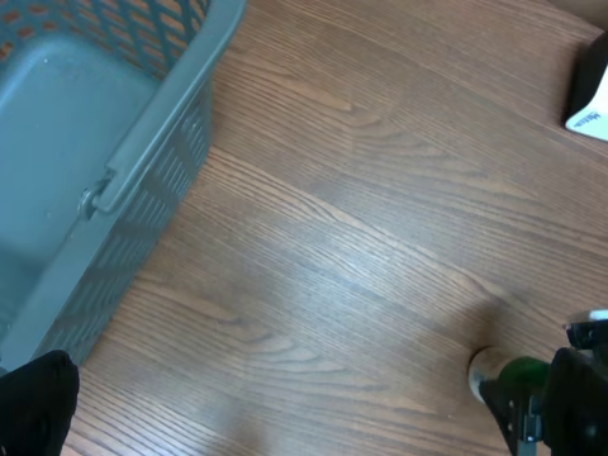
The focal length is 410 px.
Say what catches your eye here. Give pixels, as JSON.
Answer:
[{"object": "grey slatted basket", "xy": [184, 141]}]

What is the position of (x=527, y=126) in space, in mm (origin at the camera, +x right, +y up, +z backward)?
(282, 128, -520)

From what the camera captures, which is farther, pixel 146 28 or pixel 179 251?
pixel 179 251

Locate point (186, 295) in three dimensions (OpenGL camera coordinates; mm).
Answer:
(-131, -76, -457)

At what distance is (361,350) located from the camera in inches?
18.49

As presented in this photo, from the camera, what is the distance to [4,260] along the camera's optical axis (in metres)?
0.439

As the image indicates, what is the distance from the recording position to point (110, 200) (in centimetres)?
19.9

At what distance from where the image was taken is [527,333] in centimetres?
49.1

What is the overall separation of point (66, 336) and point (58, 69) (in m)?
0.332

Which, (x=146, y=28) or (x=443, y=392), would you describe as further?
(x=443, y=392)

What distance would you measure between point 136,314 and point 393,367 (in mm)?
295

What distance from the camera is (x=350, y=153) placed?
19.41 inches

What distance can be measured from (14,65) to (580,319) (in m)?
0.628

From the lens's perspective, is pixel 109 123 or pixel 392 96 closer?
pixel 109 123

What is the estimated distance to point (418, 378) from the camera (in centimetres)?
47.3

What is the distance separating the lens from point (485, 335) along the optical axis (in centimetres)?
48.6

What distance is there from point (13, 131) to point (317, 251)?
1.213 feet

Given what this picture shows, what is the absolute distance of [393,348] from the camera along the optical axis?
0.473 m
